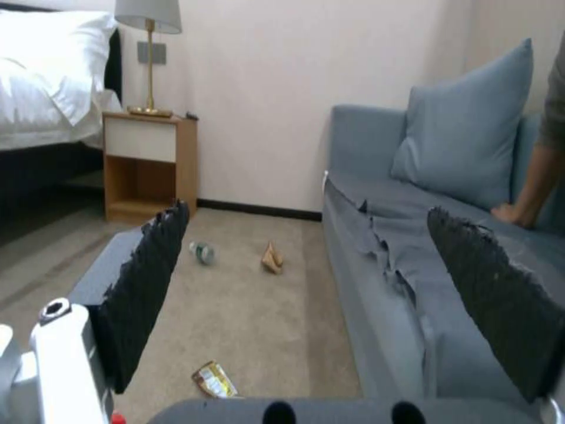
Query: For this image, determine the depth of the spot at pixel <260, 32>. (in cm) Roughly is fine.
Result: 175
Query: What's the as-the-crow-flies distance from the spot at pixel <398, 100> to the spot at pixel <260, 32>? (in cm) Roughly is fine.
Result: 91
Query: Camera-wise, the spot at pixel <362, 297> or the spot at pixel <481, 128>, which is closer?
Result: spot at pixel <362, 297>
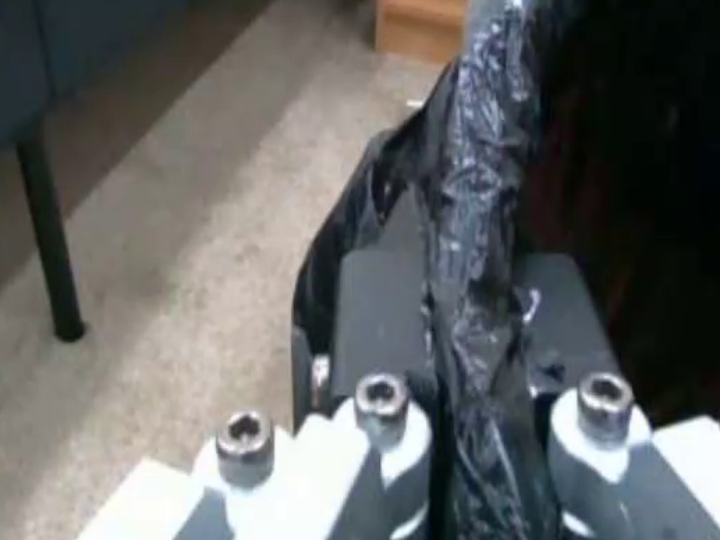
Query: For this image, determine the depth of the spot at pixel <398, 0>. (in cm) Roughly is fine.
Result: 108
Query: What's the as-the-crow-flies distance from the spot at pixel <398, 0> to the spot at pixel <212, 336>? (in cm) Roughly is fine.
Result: 59
